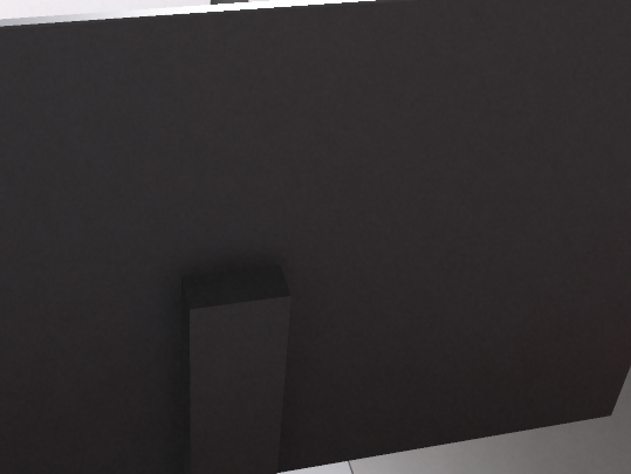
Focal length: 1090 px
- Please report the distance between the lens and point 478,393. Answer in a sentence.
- Point 478,393 lies at roughly 0.731 m from the camera.
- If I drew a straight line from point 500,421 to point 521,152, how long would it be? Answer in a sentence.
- The distance from point 500,421 to point 521,152 is 0.241 m.
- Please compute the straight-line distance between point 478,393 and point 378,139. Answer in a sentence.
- Measured point to point, point 478,393 and point 378,139 are 0.242 m apart.
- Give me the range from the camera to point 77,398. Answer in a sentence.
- The z-distance from the camera to point 77,398 is 0.632 m.
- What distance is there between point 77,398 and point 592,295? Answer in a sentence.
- distance from point 77,398 to point 592,295 is roughly 0.326 m
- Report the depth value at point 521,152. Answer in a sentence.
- In camera coordinates, point 521,152 has a depth of 0.594 m.
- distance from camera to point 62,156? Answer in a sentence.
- The camera's distance to point 62,156 comes out to 0.518 m.
